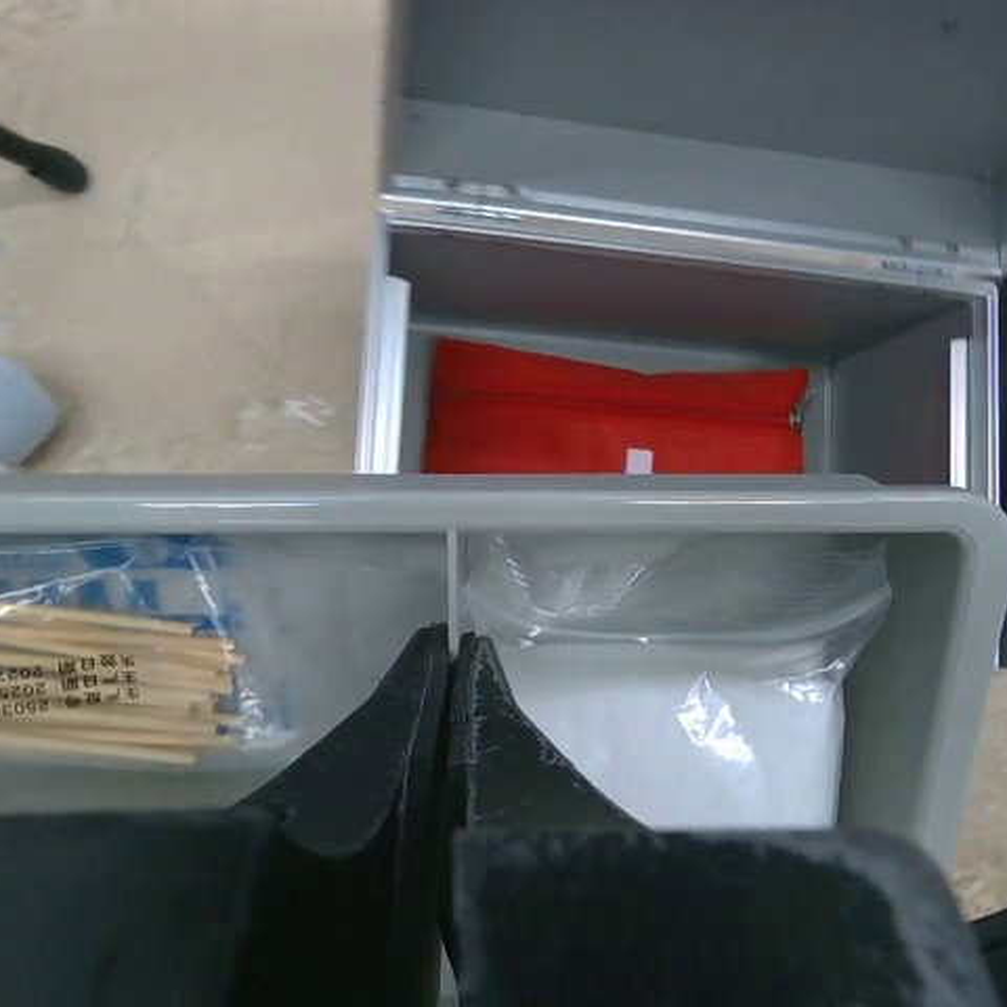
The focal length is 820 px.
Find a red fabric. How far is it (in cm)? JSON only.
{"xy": [512, 410], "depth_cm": 38.1}
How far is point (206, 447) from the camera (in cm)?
39.1
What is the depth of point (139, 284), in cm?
39.1
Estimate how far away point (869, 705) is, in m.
0.150
